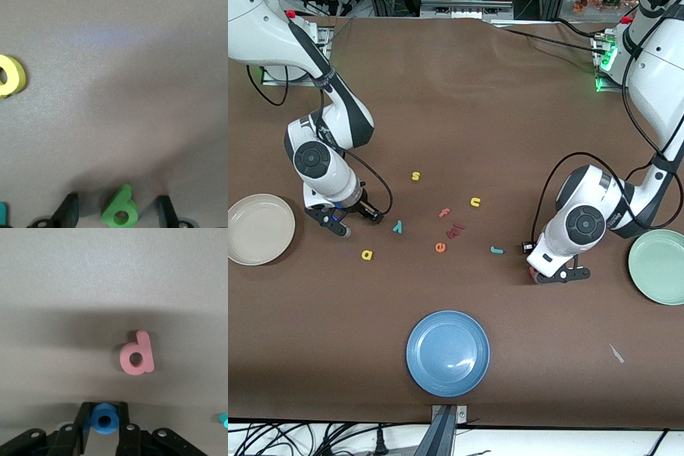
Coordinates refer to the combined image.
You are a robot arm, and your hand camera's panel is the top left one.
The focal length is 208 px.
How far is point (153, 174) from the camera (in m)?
0.15
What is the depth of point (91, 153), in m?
0.14
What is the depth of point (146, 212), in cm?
15.3
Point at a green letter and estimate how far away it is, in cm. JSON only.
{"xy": [123, 203], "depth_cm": 14.5}
